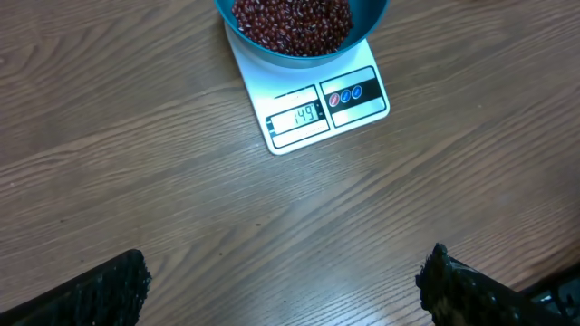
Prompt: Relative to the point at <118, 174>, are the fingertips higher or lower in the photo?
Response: lower

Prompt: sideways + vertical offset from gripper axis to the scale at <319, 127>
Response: right 3.3 cm; down 3.9 cm

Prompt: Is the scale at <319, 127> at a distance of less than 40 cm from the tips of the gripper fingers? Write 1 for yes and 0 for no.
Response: 1

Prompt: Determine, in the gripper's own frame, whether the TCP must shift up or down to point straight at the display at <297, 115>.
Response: down

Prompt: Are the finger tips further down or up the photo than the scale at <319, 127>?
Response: down

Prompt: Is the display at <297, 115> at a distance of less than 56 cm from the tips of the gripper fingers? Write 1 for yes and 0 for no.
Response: 1

